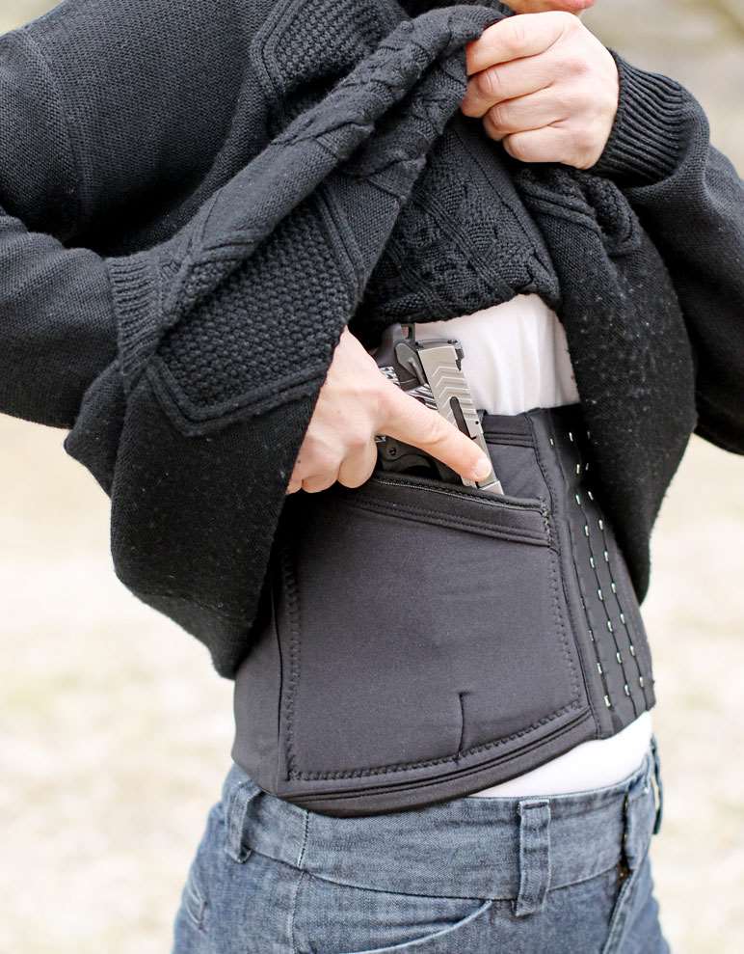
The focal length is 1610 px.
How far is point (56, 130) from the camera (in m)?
1.057
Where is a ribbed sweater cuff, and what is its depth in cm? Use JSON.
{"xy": [135, 312], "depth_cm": 103.6}
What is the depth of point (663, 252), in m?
1.218
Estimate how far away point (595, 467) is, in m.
1.216
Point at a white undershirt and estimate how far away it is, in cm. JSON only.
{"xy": [527, 384], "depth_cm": 116.8}
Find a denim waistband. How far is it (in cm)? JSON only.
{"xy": [453, 840], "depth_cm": 110.2}
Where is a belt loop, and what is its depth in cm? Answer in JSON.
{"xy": [533, 856], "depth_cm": 110.8}
